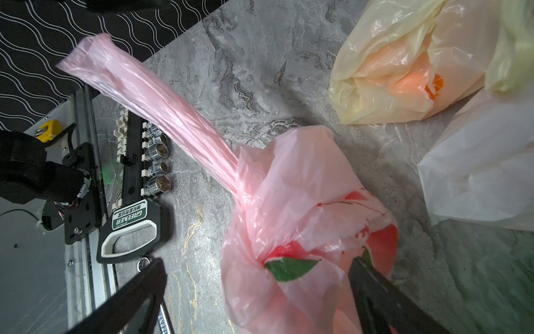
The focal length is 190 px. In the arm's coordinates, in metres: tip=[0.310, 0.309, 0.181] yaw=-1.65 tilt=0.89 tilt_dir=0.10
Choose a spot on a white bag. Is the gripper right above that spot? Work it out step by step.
White bag: at (477, 166)
Where the gripper would land: (286, 258)
Gap right in the picture ~ 0.182 m
Gap up in the picture ~ 0.076 m
Picture right, in the arm's axes = (cos(yaw), sin(yaw)) = (cos(-1.65), sin(-1.65)) = (-0.079, -0.997)
Picture up, in the arm's axes = (-sin(yaw), cos(yaw)) = (0.997, -0.079)
Move = gap right * picture right + gap up * picture up = 0.182 * (-0.079, -0.997) + 0.076 * (0.997, -0.079) = (0.061, -0.187) m
Goal = tip + move = (0.310, 0.309) + (0.061, -0.187) = (0.371, 0.122) m
Length of the move = sqrt(0.061**2 + (-0.187)**2) = 0.197 m
Lined up (within 0.02 m)? 0.197 >= 0.02, so no
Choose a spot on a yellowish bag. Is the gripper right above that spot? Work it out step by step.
Yellowish bag: at (418, 50)
Where the gripper would land: (286, 258)
Gap right in the picture ~ 0.158 m
Gap up in the picture ~ 0.194 m
Picture right, in the arm's axes = (cos(yaw), sin(yaw)) = (cos(-1.65), sin(-1.65)) = (-0.079, -0.997)
Picture up, in the arm's axes = (-sin(yaw), cos(yaw)) = (0.997, -0.079)
Move = gap right * picture right + gap up * picture up = 0.158 * (-0.079, -0.997) + 0.194 * (0.997, -0.079) = (0.181, -0.173) m
Goal = tip + move = (0.310, 0.309) + (0.181, -0.173) = (0.491, 0.136) m
Length of the move = sqrt(0.181**2 + (-0.173)**2) = 0.250 m
Lined up (within 0.02 m)? 0.250 >= 0.02, so no
